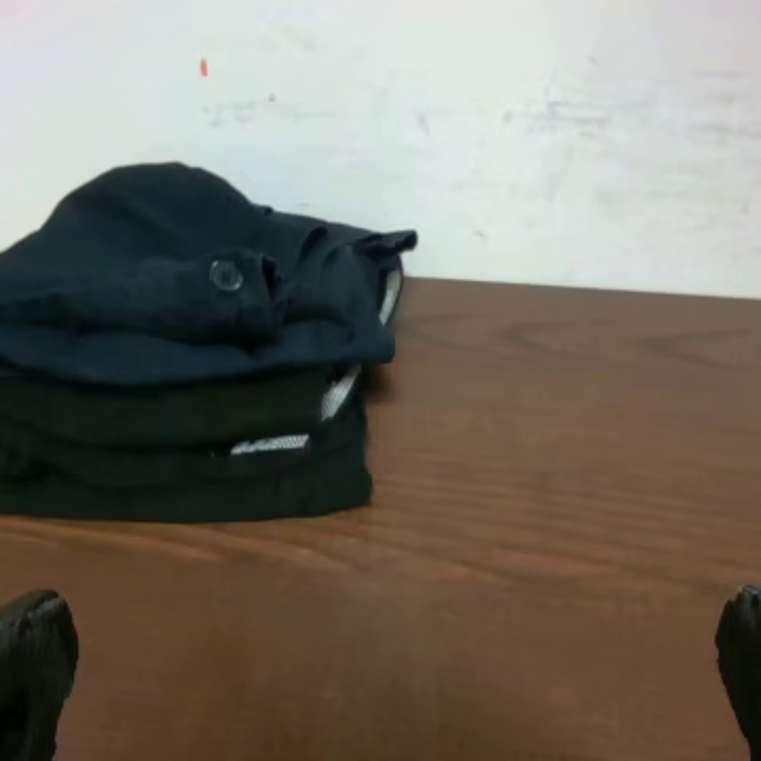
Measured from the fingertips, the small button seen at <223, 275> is 29.9 cm away.
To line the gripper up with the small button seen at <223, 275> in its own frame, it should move 9.4 cm left and 3.8 cm down.
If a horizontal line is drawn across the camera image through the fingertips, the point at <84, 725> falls below it.
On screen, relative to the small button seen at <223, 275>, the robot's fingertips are lower.
